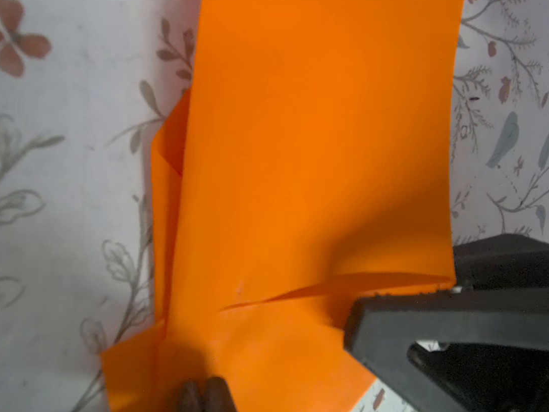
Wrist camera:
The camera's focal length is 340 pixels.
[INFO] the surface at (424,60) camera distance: 0.13 metres
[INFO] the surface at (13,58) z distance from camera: 0.05 metres
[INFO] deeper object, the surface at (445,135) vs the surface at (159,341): the surface at (445,135)
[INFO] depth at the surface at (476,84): 0.17 metres
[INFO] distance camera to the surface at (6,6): 0.05 metres
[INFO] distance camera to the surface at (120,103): 0.07 metres
